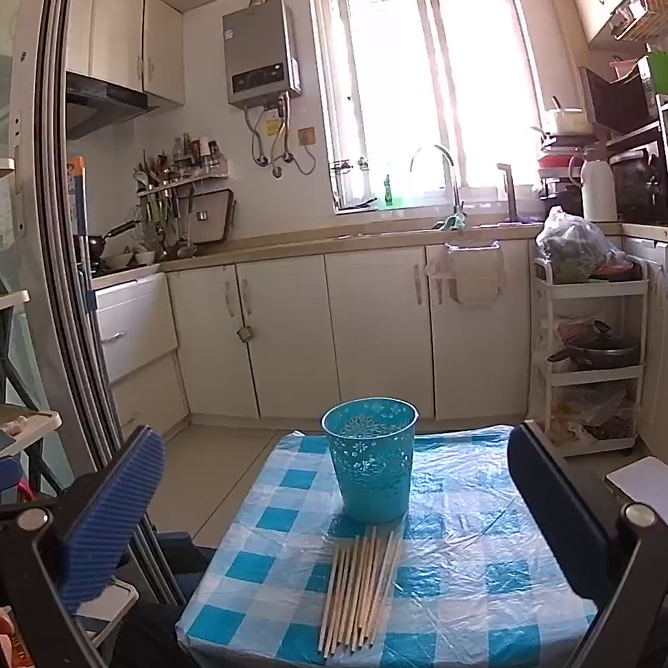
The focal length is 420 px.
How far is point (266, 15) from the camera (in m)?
1.712
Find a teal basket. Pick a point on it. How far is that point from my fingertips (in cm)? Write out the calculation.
Where the fingertips would meet: at (340, 428), depth ≈ 12.9 cm
Teal basket: at (369, 491), depth ≈ 55.0 cm
Ahead = object depth − fingertip depth = 55.0 − 12.9 = 42.1 cm
Right of the fingertips ≈ 4.4 cm
Down from the fingertips ≈ 21.4 cm
Total distance = √(ahead² + right² + down²) = √(42.1² + 4.4² + 21.4²) = 47.4 cm
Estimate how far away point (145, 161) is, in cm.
209.1
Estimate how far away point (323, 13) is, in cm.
189.1
